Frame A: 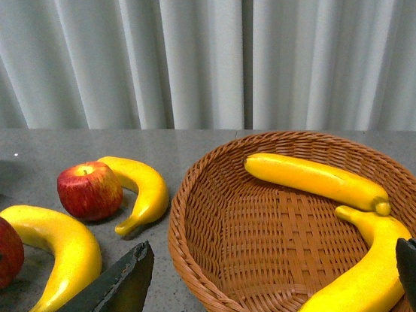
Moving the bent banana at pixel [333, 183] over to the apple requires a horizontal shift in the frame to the left.
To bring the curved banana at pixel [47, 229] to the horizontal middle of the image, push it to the right.
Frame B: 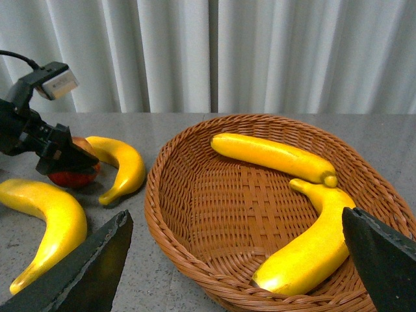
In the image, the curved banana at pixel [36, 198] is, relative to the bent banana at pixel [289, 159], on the left.
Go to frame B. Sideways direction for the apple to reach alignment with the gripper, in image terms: right.
